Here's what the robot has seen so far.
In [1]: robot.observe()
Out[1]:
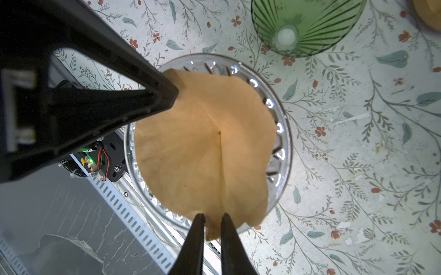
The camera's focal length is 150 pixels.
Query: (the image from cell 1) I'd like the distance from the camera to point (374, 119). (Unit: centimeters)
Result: 20.2 cm
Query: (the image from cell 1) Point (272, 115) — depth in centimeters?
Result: 8.7 cm
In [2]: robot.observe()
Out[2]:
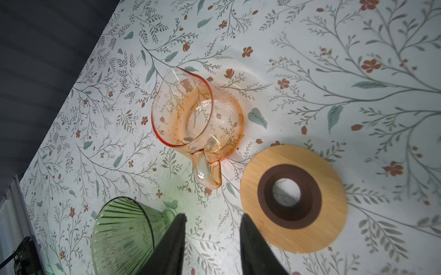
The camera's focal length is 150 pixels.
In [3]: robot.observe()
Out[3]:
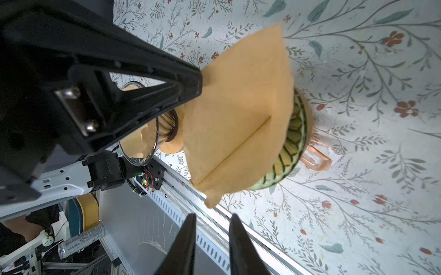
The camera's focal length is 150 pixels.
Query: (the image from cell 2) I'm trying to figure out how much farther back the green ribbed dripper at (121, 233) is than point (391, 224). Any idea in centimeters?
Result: 5.8 cm
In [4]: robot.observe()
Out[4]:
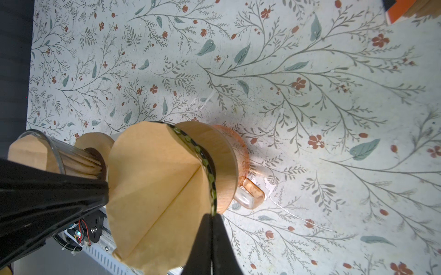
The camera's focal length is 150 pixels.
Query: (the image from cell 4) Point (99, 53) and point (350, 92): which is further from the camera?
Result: Point (99, 53)
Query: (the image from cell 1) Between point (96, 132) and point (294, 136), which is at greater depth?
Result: Point (294, 136)
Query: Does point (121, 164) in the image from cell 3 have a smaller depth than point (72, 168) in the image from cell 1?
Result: No
